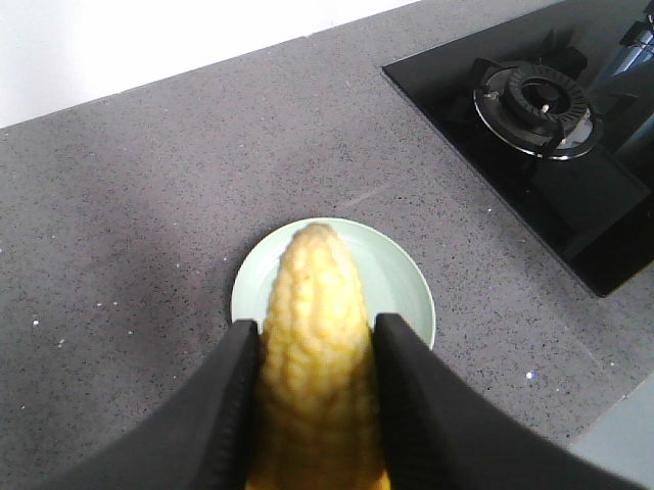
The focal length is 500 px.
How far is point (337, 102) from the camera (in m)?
0.667
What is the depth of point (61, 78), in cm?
56.5
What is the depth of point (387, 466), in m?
0.103
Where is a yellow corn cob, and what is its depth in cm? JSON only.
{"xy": [317, 412], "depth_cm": 10.3}
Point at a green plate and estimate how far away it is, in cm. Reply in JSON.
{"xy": [395, 288], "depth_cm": 51.7}
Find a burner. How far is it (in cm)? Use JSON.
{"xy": [536, 109], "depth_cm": 66.1}
